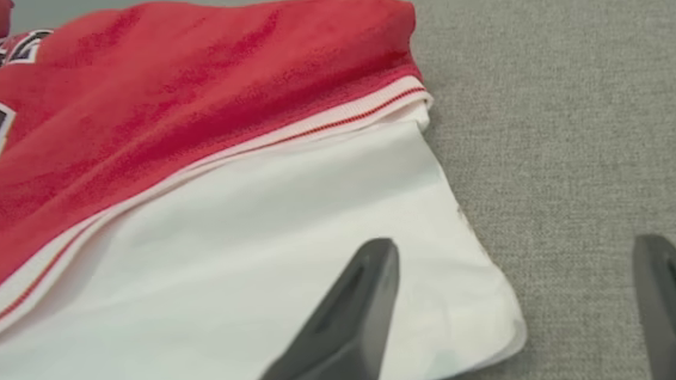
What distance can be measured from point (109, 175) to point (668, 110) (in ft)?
0.575

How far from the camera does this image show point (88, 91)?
0.233 meters

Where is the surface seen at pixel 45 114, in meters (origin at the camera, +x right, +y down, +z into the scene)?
(-0.099, -0.026, 0.237)

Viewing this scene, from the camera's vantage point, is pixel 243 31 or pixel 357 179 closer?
pixel 357 179

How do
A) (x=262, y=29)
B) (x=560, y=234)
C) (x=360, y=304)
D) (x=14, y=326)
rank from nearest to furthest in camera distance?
1. (x=360, y=304)
2. (x=560, y=234)
3. (x=14, y=326)
4. (x=262, y=29)

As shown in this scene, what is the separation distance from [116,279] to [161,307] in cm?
1.9

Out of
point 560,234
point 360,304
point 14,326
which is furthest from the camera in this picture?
point 14,326

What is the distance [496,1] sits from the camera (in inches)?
10.21

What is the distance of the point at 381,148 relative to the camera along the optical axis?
0.177m

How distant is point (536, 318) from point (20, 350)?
0.132 meters

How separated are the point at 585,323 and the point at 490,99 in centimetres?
9.6

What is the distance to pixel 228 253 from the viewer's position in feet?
0.587

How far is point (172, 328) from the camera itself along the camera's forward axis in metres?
0.166

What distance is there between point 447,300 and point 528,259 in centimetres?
2.5

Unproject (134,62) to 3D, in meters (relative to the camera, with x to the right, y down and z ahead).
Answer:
(-0.070, -0.045, 0.238)

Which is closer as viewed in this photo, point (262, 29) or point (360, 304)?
point (360, 304)

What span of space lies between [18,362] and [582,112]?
0.171 meters

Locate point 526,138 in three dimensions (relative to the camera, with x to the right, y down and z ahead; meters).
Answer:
(0.059, -0.016, 0.180)

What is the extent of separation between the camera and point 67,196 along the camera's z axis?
0.671 feet

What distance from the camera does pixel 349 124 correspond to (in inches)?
7.48

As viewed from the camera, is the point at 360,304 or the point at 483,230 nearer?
the point at 360,304

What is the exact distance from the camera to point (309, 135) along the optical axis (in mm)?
192

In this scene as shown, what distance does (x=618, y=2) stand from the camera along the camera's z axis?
23.0cm
